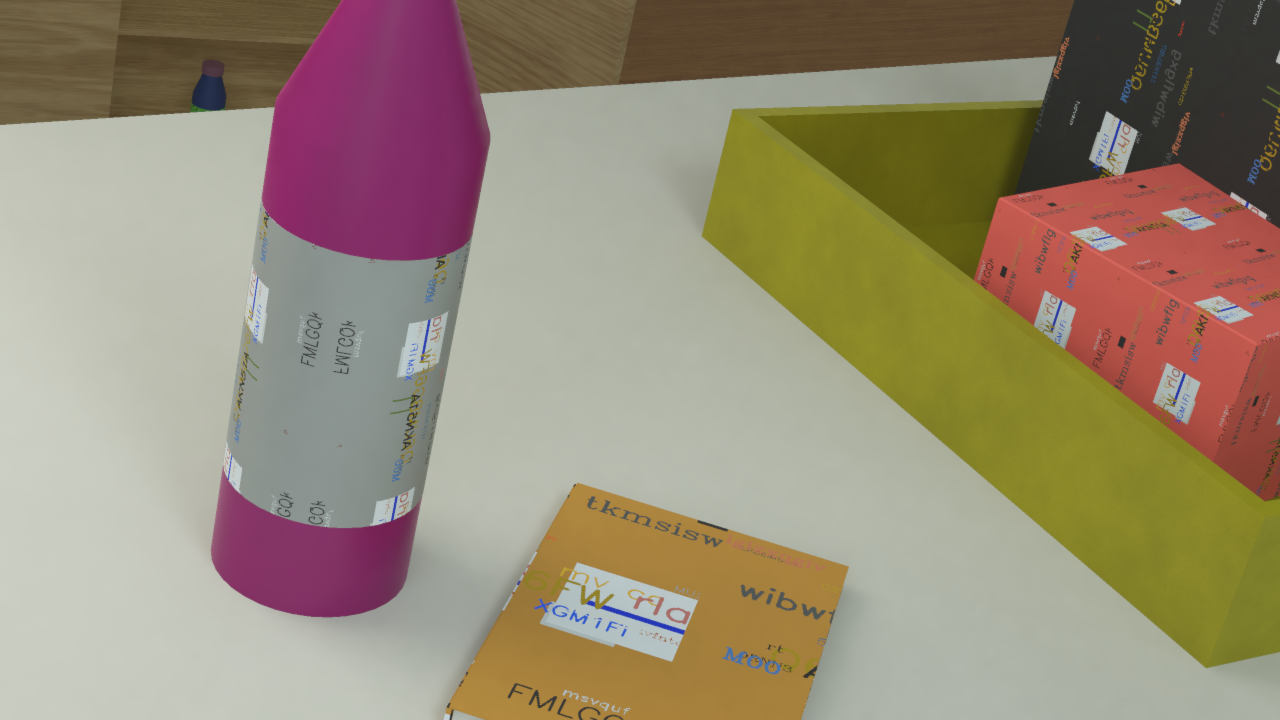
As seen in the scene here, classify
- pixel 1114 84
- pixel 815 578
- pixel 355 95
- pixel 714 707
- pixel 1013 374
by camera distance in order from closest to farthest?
pixel 355 95 → pixel 714 707 → pixel 815 578 → pixel 1013 374 → pixel 1114 84

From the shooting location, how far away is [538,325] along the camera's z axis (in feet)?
3.616

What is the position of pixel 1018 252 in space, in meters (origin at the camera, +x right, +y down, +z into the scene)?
(0.181, -0.051, 1.093)

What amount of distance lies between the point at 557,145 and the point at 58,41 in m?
1.792

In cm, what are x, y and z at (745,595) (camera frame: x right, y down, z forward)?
(4.2, 9.3, 90.7)

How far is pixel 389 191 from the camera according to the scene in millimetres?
773

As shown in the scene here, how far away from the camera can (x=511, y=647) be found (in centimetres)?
84.2

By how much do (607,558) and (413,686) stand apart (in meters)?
0.115

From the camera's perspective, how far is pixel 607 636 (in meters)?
0.862

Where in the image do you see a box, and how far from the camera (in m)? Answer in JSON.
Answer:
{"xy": [1156, 302], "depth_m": 1.039}

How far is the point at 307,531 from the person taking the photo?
83.4 centimetres

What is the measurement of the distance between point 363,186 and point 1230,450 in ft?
1.507

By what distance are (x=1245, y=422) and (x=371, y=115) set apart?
465 millimetres

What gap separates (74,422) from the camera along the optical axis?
36.91 inches

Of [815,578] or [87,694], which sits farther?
[815,578]

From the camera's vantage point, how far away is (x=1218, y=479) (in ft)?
3.081

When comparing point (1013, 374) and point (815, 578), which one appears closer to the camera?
point (815, 578)

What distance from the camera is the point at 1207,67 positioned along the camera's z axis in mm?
1170
